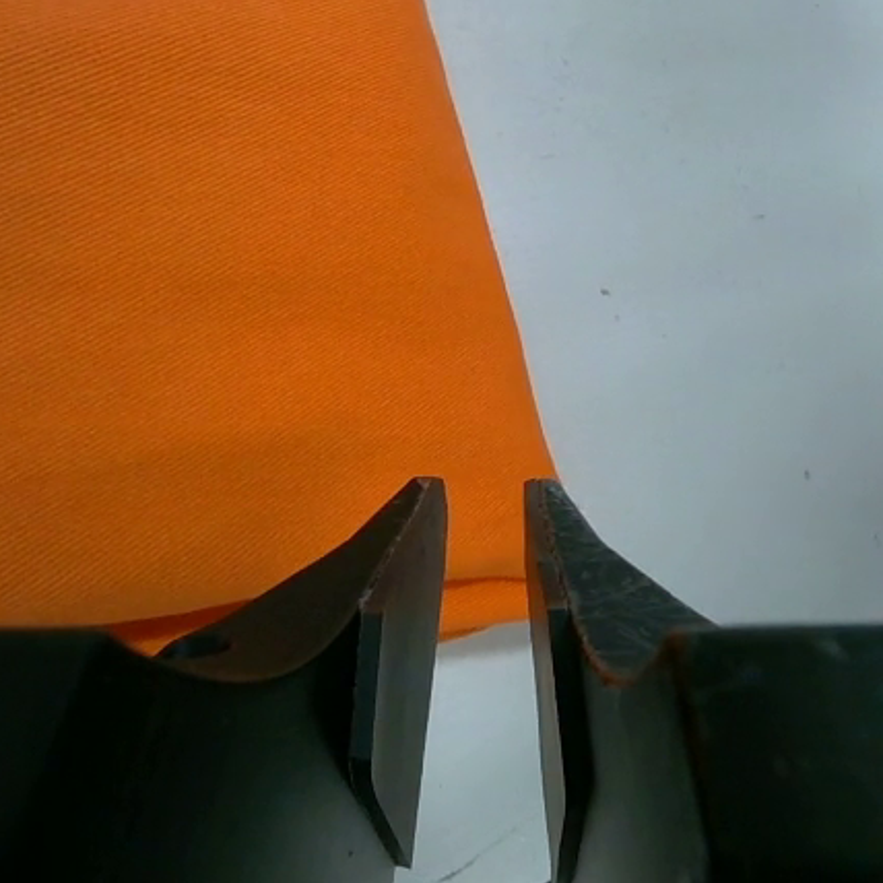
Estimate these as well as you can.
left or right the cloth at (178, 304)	left
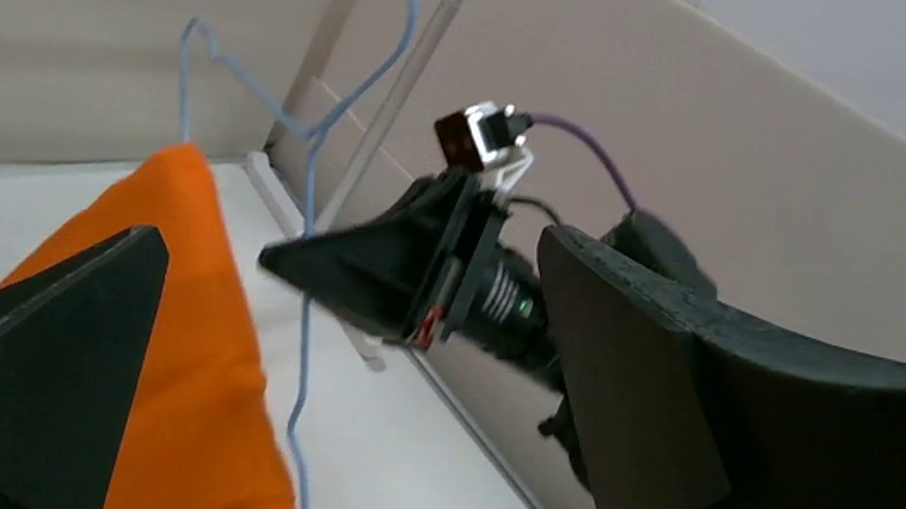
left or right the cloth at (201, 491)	left
